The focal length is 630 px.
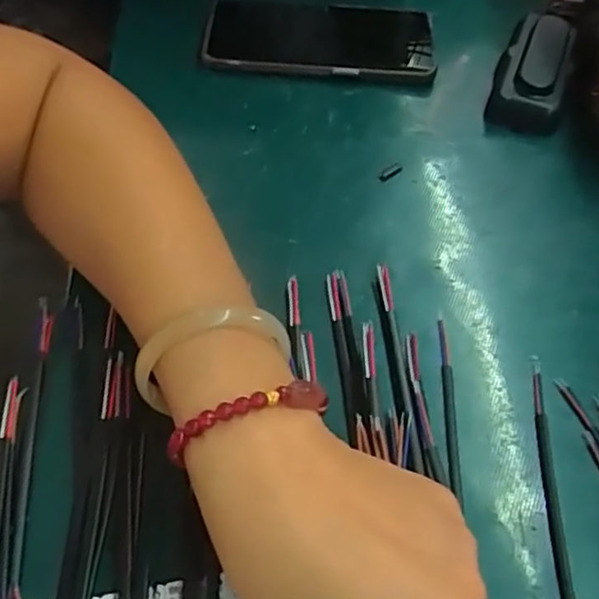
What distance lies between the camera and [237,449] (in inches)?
8.22

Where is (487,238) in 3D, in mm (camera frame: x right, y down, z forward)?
(114, -37, 375)

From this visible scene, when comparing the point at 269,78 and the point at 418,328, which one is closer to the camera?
the point at 418,328

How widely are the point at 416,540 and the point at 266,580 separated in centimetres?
5.0

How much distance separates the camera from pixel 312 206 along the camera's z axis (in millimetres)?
378

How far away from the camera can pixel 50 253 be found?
1173 mm

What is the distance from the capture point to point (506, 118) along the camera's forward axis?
16.40 inches

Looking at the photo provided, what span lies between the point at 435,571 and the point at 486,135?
30.6cm

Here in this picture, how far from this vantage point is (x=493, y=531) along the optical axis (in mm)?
279

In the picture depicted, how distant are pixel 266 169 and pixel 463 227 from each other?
0.126 meters

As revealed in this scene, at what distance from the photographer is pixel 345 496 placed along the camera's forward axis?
0.206 meters

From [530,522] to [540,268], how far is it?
151mm

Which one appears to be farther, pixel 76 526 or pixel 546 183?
pixel 546 183

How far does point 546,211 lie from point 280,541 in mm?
284

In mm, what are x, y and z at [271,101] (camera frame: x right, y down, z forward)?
(-19, -134, 427)

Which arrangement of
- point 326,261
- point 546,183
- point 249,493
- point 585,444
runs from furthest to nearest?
1. point 546,183
2. point 326,261
3. point 585,444
4. point 249,493

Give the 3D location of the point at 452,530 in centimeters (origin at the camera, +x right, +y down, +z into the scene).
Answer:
(5.3, 8.0, 21.6)

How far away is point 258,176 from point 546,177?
187 mm

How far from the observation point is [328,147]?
406mm

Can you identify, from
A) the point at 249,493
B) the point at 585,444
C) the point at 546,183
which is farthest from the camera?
the point at 546,183

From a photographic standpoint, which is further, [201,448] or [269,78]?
[269,78]

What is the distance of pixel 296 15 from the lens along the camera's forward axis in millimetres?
495

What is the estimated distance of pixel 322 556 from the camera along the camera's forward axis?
192mm
